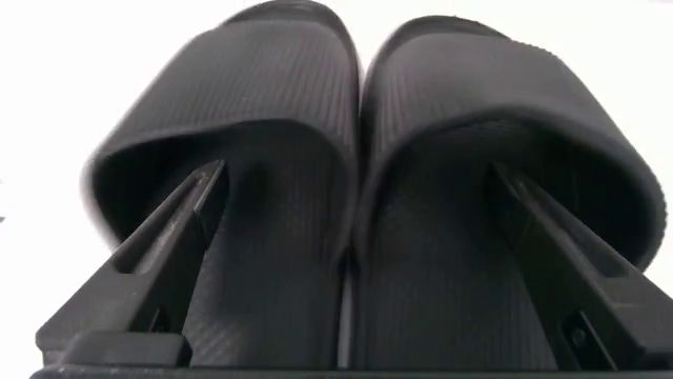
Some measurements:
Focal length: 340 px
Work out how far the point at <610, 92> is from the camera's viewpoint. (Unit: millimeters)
Depth: 210 mm.

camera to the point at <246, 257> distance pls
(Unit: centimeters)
Maybe 13.0 cm.

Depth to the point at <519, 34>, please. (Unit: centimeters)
Somewhere near 23.8 cm.

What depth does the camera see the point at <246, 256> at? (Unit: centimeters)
About 13.0 cm from the camera.

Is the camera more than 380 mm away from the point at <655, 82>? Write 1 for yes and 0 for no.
0

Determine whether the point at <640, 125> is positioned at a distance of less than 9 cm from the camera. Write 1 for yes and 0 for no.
0

